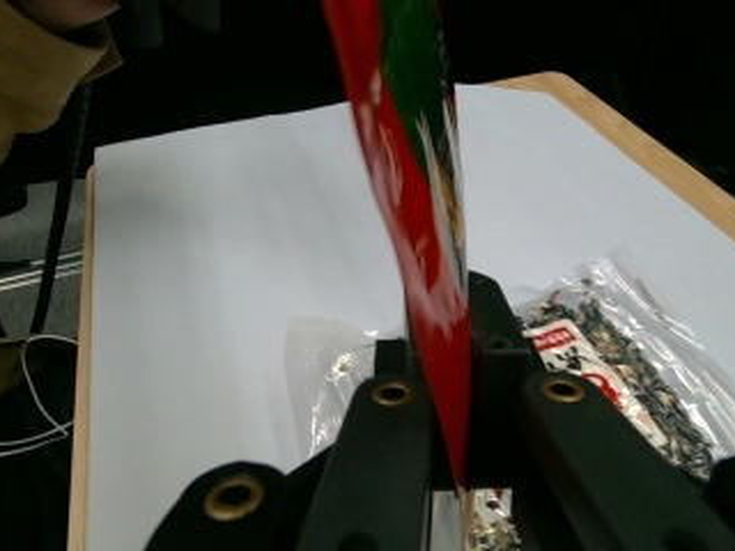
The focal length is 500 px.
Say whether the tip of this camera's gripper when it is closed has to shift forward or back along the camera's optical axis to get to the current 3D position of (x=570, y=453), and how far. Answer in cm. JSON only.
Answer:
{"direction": "back", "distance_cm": 5.4}

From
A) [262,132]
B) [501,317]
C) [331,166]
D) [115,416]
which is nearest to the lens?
[501,317]

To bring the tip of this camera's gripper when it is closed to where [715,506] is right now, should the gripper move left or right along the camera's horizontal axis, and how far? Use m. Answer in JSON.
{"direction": "right", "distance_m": 0.021}

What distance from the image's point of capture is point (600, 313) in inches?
13.43

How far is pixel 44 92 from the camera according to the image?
0.360 metres

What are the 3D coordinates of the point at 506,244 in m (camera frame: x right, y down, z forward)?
(0.116, -0.026, 0.410)

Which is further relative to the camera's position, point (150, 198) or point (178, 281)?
point (150, 198)

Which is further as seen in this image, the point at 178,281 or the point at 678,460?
the point at 178,281

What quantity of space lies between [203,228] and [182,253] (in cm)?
3.2

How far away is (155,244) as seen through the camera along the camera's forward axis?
0.430 metres

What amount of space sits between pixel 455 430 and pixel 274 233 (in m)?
0.377

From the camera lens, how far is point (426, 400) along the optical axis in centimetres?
6.9

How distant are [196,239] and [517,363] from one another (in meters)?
0.396

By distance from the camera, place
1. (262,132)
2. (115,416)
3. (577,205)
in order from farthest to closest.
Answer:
(262,132) → (577,205) → (115,416)

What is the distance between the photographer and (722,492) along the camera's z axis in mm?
51

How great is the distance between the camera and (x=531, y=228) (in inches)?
16.59

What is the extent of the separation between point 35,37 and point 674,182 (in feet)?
1.748

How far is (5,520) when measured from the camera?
34.7 cm

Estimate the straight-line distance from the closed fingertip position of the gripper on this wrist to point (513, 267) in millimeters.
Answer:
298

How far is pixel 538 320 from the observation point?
0.336 meters

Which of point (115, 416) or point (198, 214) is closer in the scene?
point (115, 416)

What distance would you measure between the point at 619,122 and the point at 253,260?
44.5cm

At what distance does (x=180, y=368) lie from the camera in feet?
1.133

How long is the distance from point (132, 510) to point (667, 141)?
1702 mm

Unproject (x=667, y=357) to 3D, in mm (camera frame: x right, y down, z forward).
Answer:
(198, 54, 314)

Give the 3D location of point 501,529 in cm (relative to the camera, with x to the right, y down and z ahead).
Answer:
(6.9, 13.0, 24.9)

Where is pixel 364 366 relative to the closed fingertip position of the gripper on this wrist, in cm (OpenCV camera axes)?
(-1.9, 5.1, 20.9)
